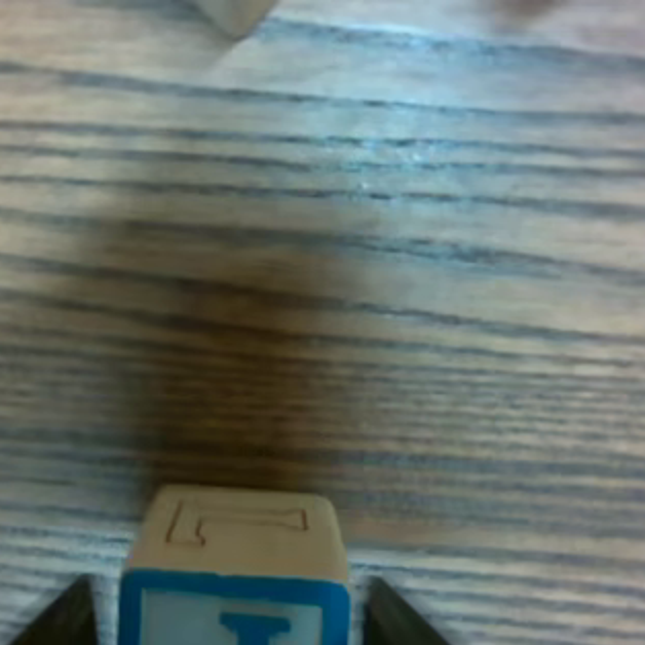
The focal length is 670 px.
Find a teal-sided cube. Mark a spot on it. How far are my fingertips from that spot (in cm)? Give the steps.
Where the fingertips would meet: pixel (224, 611), depth ≈ 9.5 cm
Teal-sided cube: pixel (235, 615), depth ≈ 8.3 cm
Forward = object depth - fingertip depth = 8.3 - 9.5 = -1.2 cm
Right of the fingertips ≈ 0.1 cm
Down from the fingertips ≈ -0.4 cm
Distance = √(forward² + right² + down²) = √((-1.2)² + 0.1² + (-0.4)²) = 1.3 cm
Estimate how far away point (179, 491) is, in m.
0.111
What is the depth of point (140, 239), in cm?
10.8
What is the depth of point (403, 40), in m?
0.100
